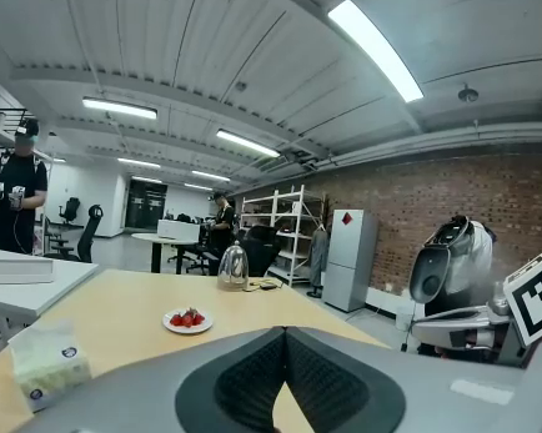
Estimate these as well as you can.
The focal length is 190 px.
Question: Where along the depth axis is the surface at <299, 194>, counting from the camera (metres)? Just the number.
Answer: 3.587

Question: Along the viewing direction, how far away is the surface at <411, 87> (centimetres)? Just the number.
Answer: 127.5

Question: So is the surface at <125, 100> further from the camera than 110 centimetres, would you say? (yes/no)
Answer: Yes.

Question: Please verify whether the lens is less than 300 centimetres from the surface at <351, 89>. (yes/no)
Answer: Yes.

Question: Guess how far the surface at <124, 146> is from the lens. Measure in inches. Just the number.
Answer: 166.8

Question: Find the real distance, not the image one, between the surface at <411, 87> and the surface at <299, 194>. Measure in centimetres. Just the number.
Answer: 252.5

